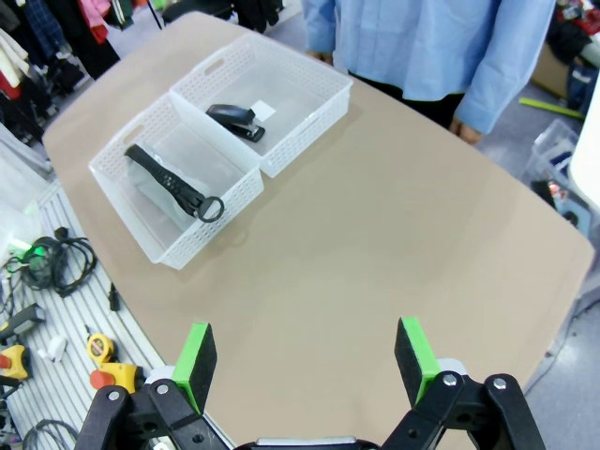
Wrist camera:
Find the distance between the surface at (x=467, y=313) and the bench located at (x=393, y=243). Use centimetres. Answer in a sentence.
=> As the crow flies, the surface at (x=467, y=313) to the bench located at (x=393, y=243) is 14.9cm.
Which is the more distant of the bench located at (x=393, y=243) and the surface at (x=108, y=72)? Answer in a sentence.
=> Checking the bench located at (x=393, y=243) against the surface at (x=108, y=72), the farther from the camera turns out to be the surface at (x=108, y=72).
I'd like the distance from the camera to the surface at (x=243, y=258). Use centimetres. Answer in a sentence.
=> Looking through the camera, the surface at (x=243, y=258) is about 51.2cm away.
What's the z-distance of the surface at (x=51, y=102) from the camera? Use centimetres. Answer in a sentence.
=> The surface at (x=51, y=102) appears at a camera distance of 229.9cm.
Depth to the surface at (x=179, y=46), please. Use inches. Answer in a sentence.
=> The surface at (x=179, y=46) has a depth from the camera of 30.8in.
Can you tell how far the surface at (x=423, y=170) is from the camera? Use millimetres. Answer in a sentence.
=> Seen from the camera, the surface at (x=423, y=170) lies at a depth of 525mm.
